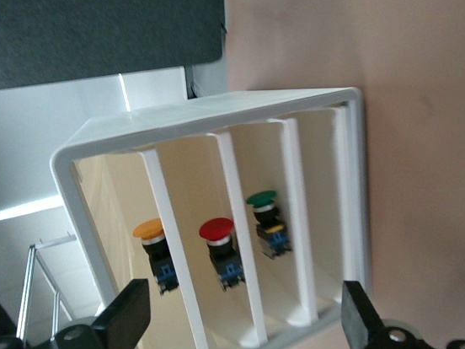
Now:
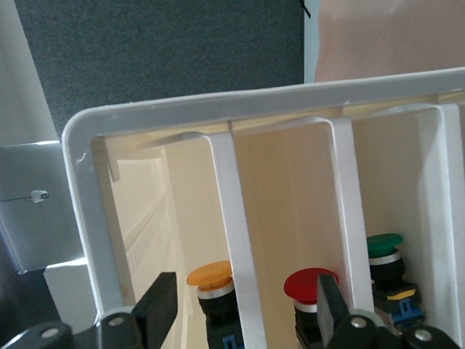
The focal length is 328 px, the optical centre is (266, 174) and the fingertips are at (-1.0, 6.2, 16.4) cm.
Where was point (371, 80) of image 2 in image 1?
[239, 111]
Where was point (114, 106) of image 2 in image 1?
[80, 143]
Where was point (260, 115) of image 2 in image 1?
[172, 137]
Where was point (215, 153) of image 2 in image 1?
[146, 162]
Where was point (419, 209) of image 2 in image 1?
[282, 177]
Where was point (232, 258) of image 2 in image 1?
[162, 220]
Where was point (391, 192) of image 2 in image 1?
[268, 164]
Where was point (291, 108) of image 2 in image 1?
[190, 131]
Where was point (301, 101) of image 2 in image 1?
[197, 128]
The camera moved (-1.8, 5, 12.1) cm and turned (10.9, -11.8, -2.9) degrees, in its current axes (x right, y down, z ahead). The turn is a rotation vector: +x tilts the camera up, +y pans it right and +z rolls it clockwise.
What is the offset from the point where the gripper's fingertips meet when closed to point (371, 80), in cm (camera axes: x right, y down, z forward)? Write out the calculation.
Same point in image 1: (239, 111)
Lens distortion: small
Corrected for the turn = (239, 111) rotated by (-10.9, 11.8, 2.9) degrees = (308, 175)
Shift in y = 175 - 80 = 95 px
Pixels from centre = 175 - 174 = 1 px
Depth = (focal length * move down - pixels from centre * move ahead) / shift = (328 * 5 - 1 * 12.1) / 95 = (1640 - 12.1) / 95 = 1627.9 / 95 = 17.1 cm
Right of the camera = (x - centre x) * depth / focal length = (371 - 266) * 17.1 / 328 = 5.5 cm
Down from the camera = (y - centre y) * depth / focal length = (80 - 174) * 17.1 / 328 = -4.9 cm
From the fingertips = (right, down, depth) - fingertips = (5.5, -4.9, 17.1) - (-1.0, 6.2, 16.4) = (6.5, -11.1, 0.7) cm
Between the fingers? no
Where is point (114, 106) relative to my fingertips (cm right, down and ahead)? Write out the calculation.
Same point in image 1: (80, 143)
Lens distortion: small
Corrected for the turn = (80, 143) rotated by (-10.9, 11.8, 2.9) degrees = (161, 199)
Shift in y = 199 - 106 = 93 px
Pixels from centre = 199 - 174 = 25 px
Depth = (focal length * move down - pixels from centre * move ahead) / shift = (328 * 5 - 25 * 12.1) / 93 = (1640 - 302.5) / 93 = 1337.5 / 93 = 14.4 cm
Right of the camera = (x - centre x) * depth / focal length = (114 - 266) * 14.4 / 328 = -6.7 cm
Down from the camera = (y - centre y) * depth / focal length = (106 - 174) * 14.4 / 328 = -3.0 cm
From the fingertips = (right, down, depth) - fingertips = (-6.7, -3.0, 14.4) - (-1.0, 6.2, 16.4) = (-5.7, -9.2, -2.0) cm
Between the fingers? no
